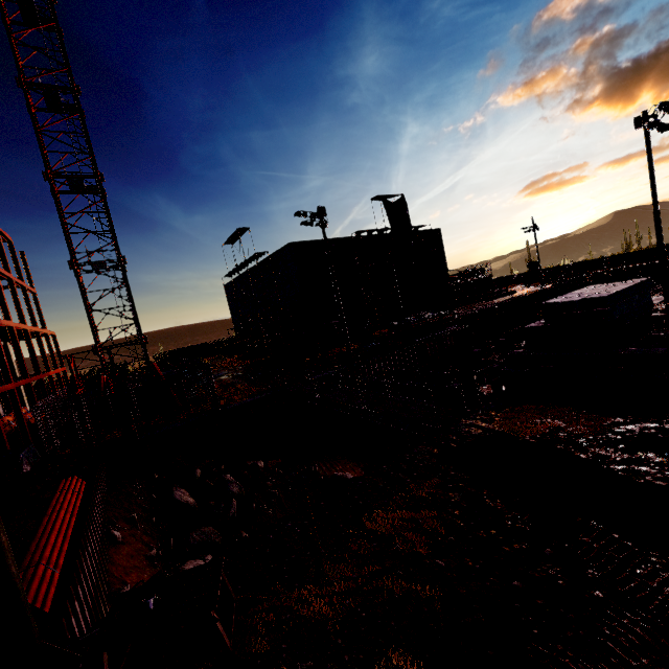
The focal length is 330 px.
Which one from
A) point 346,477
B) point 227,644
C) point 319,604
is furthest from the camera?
point 346,477

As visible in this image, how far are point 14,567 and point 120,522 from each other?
979 centimetres

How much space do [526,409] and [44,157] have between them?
87.0ft

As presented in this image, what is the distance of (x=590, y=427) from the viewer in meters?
8.72

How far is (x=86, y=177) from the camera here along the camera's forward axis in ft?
64.2

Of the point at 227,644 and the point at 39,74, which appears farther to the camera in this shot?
the point at 39,74

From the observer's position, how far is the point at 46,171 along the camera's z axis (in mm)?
18609

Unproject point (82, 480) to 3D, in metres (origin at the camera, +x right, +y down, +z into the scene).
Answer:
(-8.67, 5.01, 11.48)

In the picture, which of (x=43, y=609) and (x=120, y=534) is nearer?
(x=43, y=609)

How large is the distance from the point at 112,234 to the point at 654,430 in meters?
27.8

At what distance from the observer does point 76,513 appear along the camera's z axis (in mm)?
10117

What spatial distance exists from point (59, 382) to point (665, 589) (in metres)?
43.2

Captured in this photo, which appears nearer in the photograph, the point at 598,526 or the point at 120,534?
the point at 598,526

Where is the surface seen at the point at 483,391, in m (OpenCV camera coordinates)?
(14.20, 5.43, 31.89)

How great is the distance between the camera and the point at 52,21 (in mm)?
19016

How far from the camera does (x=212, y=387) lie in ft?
63.2

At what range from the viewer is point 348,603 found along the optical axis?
5121mm

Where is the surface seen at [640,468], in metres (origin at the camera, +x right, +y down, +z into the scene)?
(6.14, 2.70, 6.72)

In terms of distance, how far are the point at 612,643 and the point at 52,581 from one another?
9159 mm

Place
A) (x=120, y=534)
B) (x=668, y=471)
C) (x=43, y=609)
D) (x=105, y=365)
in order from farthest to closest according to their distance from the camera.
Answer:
(x=105, y=365) → (x=120, y=534) → (x=668, y=471) → (x=43, y=609)

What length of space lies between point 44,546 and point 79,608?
1.57 meters

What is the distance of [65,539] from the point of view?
7.91 metres

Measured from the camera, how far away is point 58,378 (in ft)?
110
